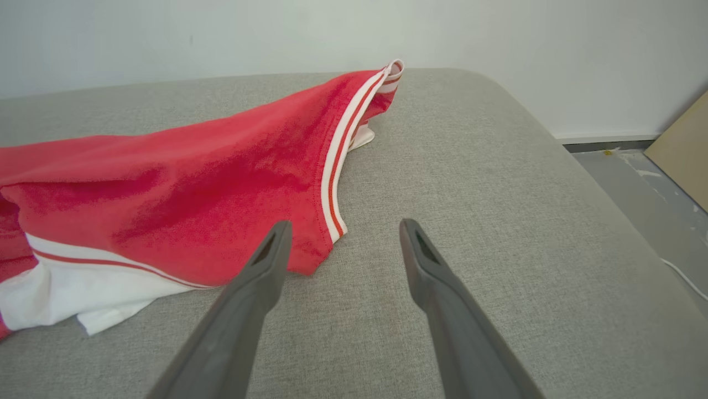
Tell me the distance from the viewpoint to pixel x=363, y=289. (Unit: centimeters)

Somewhere near 18.2 centimeters.

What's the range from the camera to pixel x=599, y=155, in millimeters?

Depth: 876 millimeters.

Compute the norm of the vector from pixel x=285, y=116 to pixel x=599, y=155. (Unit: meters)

Roughly 1.114 meters in a straight line.

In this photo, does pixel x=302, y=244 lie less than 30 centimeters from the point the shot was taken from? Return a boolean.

true

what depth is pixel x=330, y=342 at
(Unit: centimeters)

Depth: 16.4 centimeters.

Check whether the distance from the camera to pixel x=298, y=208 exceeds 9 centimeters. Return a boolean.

true

